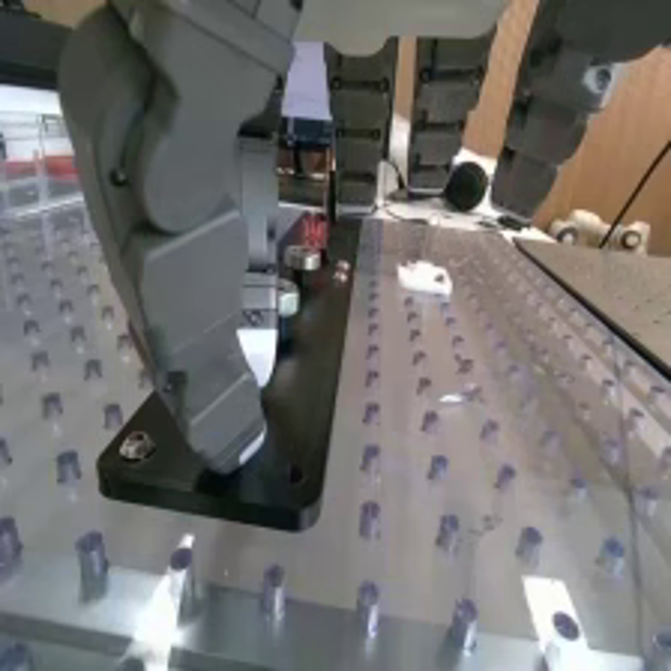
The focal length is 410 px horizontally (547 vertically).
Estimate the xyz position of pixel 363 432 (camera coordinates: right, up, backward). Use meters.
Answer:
(0.010, -0.029, -0.163)

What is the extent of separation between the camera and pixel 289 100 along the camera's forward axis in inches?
43.98

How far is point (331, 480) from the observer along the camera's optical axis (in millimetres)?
139

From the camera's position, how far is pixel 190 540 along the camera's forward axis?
0.376 feet

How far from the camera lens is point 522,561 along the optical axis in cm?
12.0

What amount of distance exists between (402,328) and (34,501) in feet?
0.61

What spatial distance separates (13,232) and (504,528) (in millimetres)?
392

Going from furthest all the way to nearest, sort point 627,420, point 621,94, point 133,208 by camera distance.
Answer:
point 621,94 > point 627,420 > point 133,208

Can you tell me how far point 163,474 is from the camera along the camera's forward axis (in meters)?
0.12

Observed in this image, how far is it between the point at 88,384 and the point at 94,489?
5.7 cm

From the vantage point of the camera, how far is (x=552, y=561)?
121mm

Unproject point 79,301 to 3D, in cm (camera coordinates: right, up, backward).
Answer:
(-15.0, 1.4, -23.5)

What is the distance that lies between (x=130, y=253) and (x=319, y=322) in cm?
16.2

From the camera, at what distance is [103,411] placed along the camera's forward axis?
0.16 meters

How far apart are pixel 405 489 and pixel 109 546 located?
0.294ft

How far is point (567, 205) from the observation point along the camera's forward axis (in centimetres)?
262.5

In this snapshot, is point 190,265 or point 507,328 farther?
point 507,328

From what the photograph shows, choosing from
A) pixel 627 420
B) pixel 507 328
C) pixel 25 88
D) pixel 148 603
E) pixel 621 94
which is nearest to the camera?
pixel 148 603

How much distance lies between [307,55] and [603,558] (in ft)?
3.79

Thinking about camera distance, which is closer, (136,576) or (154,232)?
(154,232)

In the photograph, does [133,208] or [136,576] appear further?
[136,576]

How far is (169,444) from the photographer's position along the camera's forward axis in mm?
133

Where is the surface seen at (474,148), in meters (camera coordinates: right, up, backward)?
(0.829, 0.861, -2.513)
